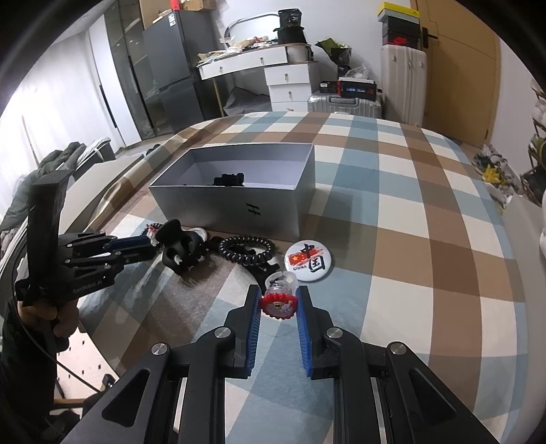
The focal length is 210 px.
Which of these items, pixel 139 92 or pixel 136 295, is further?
pixel 139 92

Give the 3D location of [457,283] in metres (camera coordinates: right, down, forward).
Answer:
(0.179, 0.047, 0.151)

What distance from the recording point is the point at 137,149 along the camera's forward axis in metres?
2.263

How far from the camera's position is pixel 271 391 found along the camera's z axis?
12.3 cm

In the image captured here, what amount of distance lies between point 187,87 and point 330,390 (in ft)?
7.208

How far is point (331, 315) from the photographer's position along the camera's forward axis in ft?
0.523

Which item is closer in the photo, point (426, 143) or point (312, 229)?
point (312, 229)

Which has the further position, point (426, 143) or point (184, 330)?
point (426, 143)

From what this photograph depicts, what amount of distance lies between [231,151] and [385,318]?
0.861 feet

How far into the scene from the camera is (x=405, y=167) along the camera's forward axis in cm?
29.0

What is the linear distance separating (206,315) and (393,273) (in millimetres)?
176

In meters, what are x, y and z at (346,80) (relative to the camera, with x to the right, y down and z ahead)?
(0.408, -0.946, 0.959)

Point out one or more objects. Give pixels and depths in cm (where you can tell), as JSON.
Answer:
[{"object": "box", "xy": [221, 205], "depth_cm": 20.2}, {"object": "bed", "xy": [409, 239], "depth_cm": 19.6}, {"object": "plastic ring", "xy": [278, 303]}]

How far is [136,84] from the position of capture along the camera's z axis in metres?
1.546

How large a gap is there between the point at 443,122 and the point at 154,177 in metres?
2.169

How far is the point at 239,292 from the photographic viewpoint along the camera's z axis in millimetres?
185

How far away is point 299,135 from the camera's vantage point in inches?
16.03

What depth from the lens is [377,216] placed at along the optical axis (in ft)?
0.740
